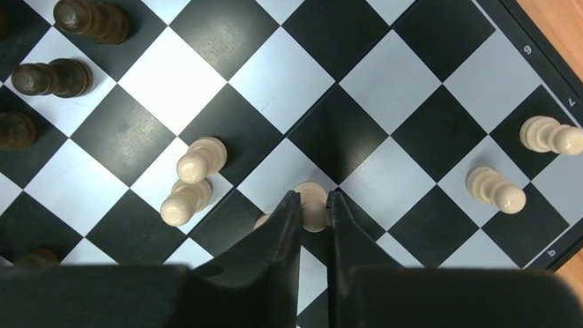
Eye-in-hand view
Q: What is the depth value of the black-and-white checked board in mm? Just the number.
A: 158
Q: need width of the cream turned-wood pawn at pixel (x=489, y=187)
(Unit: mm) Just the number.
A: 12
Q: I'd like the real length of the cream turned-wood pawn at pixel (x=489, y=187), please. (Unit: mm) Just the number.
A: 28
